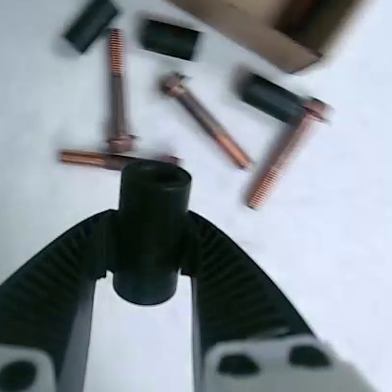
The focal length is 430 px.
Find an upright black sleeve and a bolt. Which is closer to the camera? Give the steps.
Upright black sleeve: at (152, 219), depth ≈ 11.9 cm
Bolt: at (280, 157), depth ≈ 25.5 cm
Comparison: 11.9 < 25.5
Closer to the camera: upright black sleeve
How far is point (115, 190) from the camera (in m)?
0.27
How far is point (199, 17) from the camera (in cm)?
25.1
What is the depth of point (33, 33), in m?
0.26
